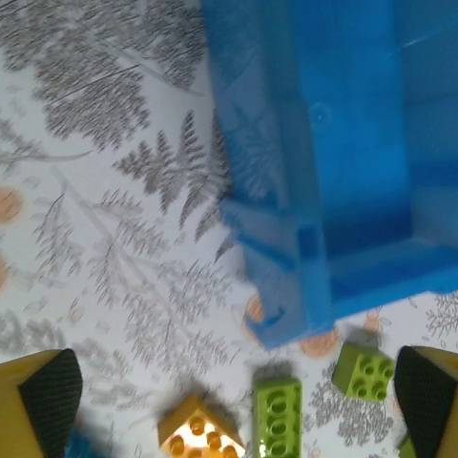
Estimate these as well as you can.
Cropping away the half of the image with the small green brick at (363, 376), which half would be kept, left or right?
left

If someone wants to set a spoon beside the small green brick at (363, 376) on the side opposite the gripper, which side, left or right, in the camera's view should they use?
right

